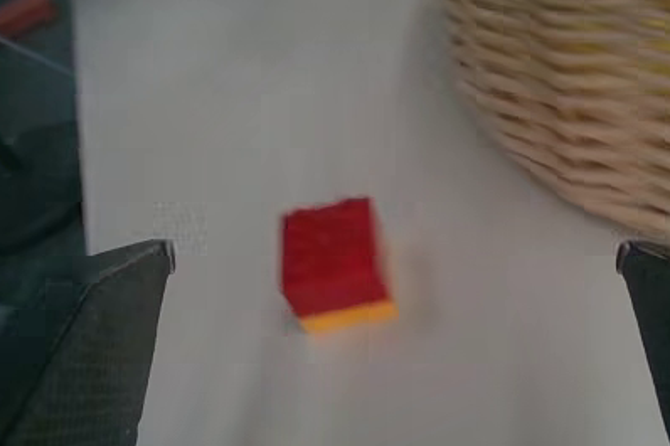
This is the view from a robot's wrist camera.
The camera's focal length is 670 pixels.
Can you tell whether the small red cube near (332, 263) is broader than 0.015 metres? (yes/no)
Answer:
yes
How far does the camera sit from the small red cube near (332, 263)? Use metres. Tell me briefly.
Answer:
0.190 metres.
